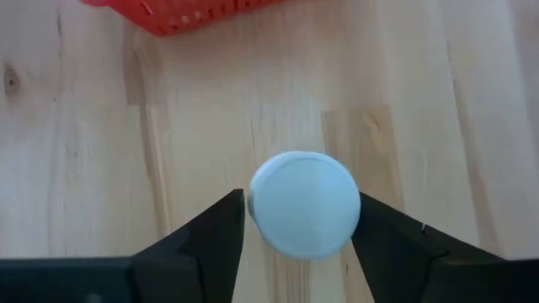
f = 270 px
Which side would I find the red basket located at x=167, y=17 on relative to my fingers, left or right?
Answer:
That's left.
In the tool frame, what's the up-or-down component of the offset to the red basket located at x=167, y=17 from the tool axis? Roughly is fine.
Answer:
Shift 0.08 metres up to line up.
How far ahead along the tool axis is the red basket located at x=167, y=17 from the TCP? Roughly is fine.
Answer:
About 0.07 metres.
